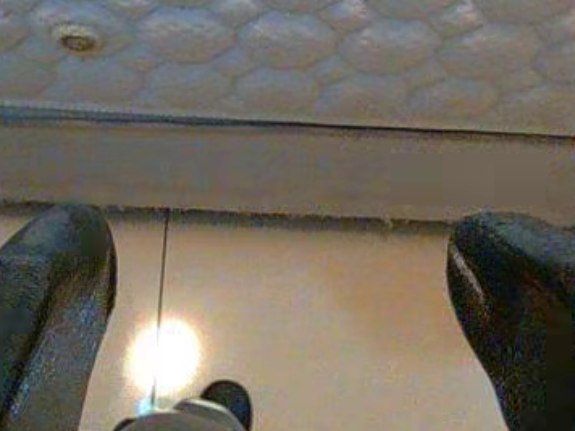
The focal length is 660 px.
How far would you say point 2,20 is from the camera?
43.3 cm

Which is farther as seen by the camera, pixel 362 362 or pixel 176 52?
pixel 362 362

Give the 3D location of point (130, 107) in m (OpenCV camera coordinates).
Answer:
(-0.134, -0.092, 0.544)

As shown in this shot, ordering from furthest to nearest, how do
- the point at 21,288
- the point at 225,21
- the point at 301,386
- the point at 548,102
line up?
the point at 301,386
the point at 548,102
the point at 225,21
the point at 21,288

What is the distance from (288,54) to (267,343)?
0.382 metres

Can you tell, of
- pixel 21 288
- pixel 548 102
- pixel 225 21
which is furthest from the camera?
pixel 548 102

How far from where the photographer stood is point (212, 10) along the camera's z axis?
424 mm

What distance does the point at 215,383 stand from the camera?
693 mm

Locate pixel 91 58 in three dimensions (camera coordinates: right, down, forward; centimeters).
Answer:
(-14.7, -11.7, 47.5)

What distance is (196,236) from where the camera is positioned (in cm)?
78.8

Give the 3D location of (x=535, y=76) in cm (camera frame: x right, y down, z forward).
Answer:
(18.4, -10.4, 49.8)

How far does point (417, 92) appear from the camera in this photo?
521 mm

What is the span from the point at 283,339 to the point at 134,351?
0.169 metres

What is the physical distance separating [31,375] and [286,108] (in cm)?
49.2

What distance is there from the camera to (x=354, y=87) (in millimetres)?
514

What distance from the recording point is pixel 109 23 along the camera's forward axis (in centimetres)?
43.5

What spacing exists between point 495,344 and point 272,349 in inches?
26.27

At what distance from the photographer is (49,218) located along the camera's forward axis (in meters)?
0.090

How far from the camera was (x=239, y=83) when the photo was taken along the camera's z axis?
50.6cm

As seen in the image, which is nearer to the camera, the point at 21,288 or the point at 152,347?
the point at 21,288

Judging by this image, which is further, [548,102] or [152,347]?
[152,347]

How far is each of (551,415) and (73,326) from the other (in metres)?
0.058

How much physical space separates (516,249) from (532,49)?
1.382ft
